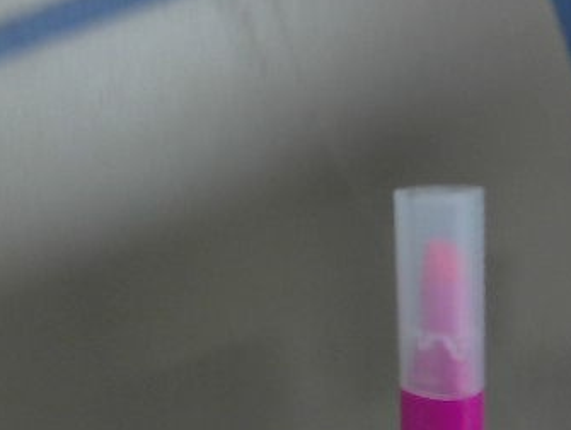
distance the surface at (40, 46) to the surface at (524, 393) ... 160 mm.
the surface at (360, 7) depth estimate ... 210 mm.
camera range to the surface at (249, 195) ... 217 mm.
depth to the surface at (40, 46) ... 223 mm.
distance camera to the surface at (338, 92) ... 212 mm.
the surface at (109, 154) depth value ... 222 mm.
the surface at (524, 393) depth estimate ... 208 mm.
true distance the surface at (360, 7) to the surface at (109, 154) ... 77 mm.
